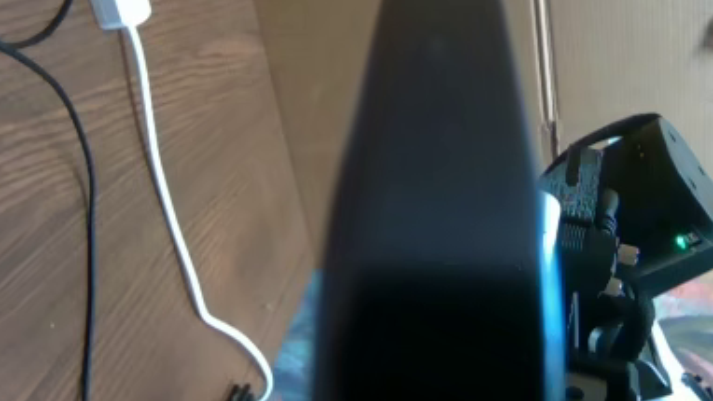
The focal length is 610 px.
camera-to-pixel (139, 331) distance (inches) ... 22
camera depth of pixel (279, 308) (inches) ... 35
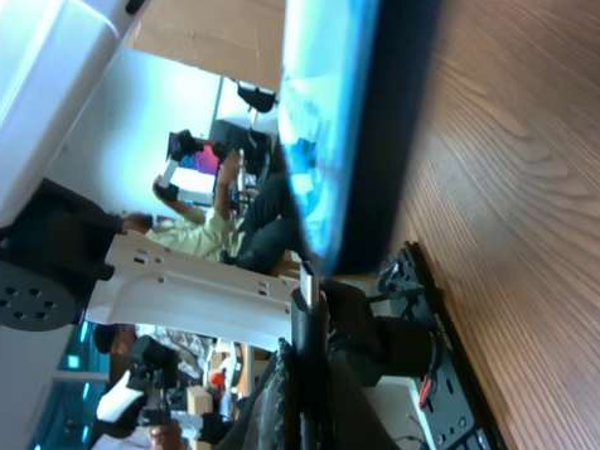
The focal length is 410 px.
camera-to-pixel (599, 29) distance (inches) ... 13
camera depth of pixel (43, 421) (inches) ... 176
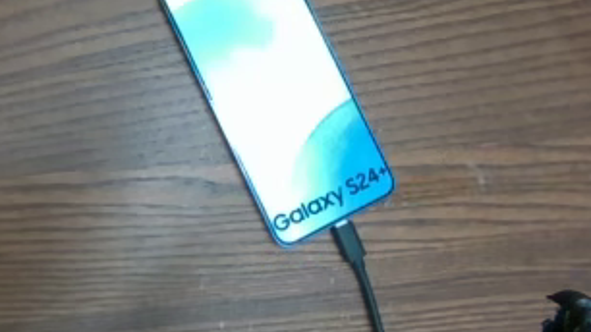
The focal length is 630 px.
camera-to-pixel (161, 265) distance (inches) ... 13
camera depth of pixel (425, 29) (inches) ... 15
